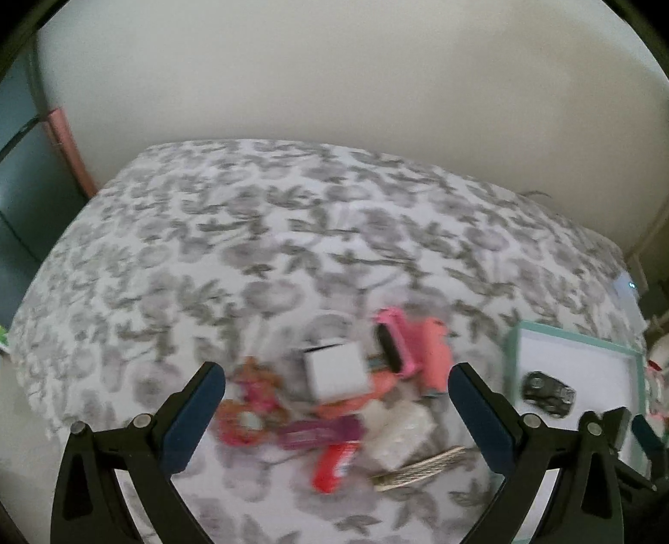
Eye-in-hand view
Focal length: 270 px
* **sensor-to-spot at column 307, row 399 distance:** 8.4 in.
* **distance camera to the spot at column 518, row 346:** 7.9 in.
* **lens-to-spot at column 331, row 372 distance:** 7.3 in.
